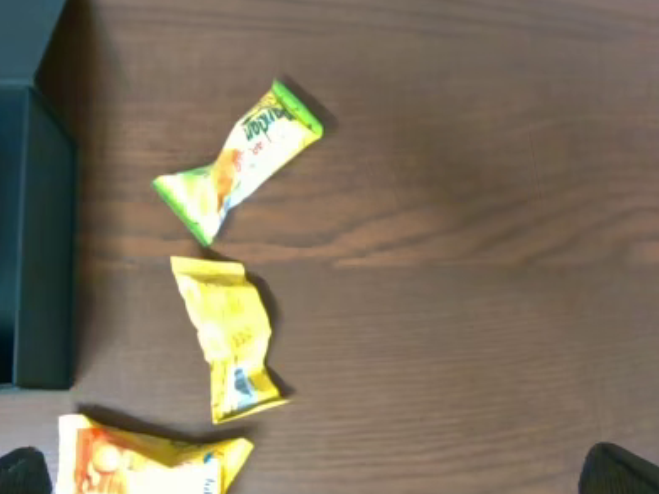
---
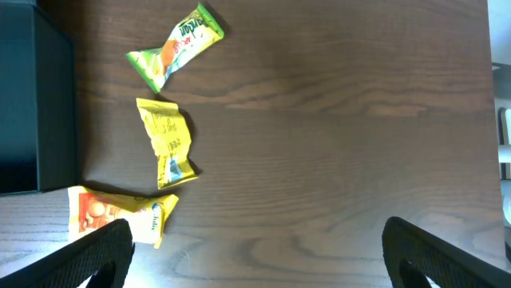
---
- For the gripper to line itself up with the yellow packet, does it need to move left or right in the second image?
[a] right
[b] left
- b
